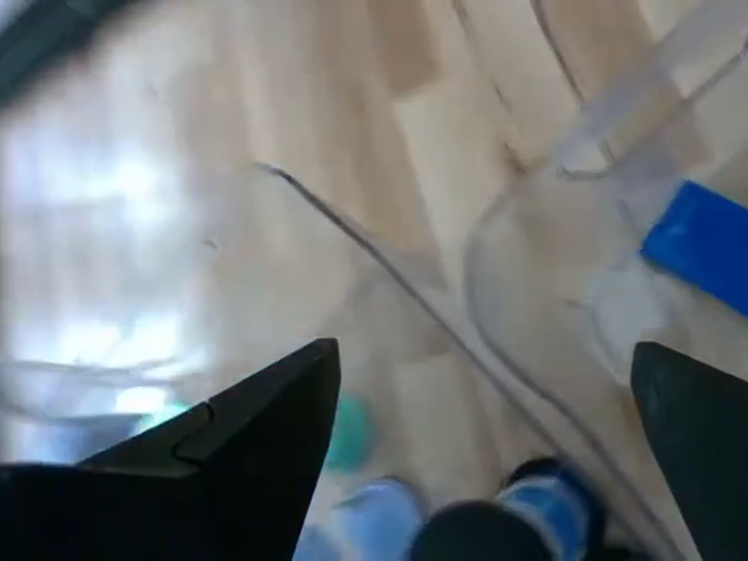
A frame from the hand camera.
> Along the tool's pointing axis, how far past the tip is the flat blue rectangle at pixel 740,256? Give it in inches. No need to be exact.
approximately 4 in
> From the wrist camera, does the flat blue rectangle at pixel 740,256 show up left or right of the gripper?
right
